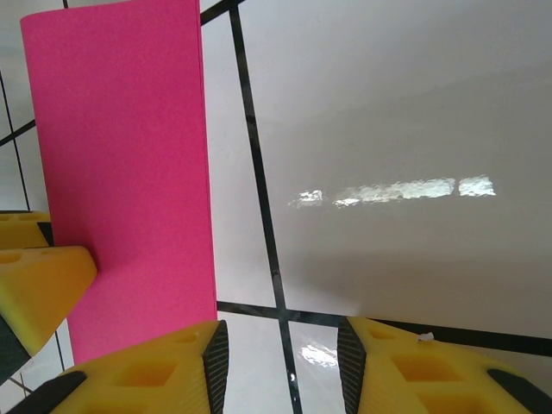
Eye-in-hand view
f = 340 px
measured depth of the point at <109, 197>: 5.5 in
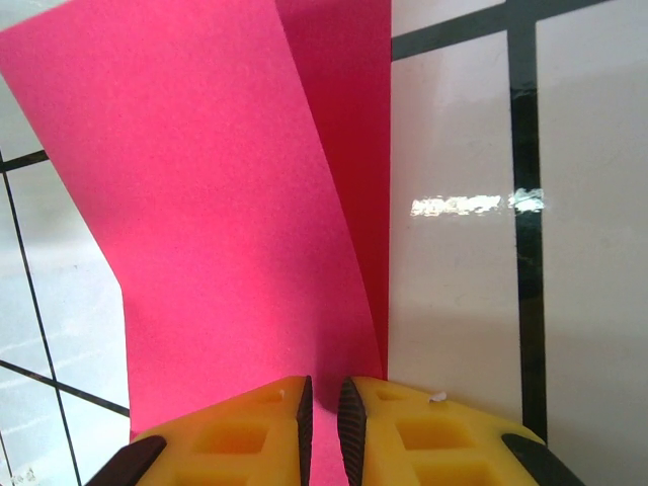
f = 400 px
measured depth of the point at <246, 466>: 2.3 in
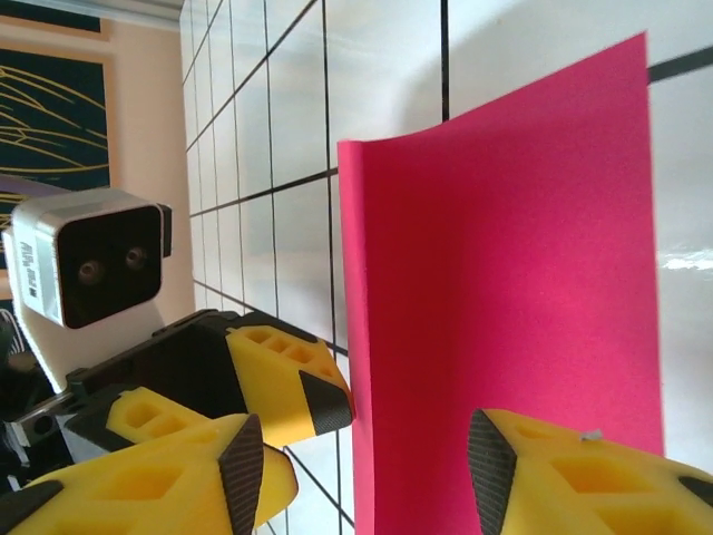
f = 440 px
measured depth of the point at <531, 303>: 5.2 in
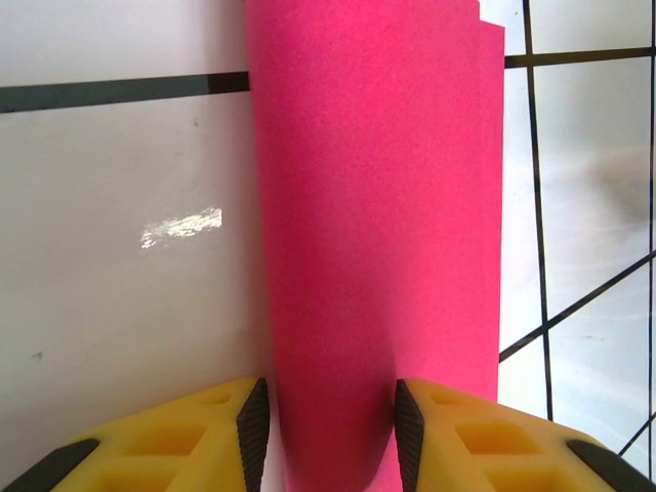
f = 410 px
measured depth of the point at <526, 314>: 6.0 in
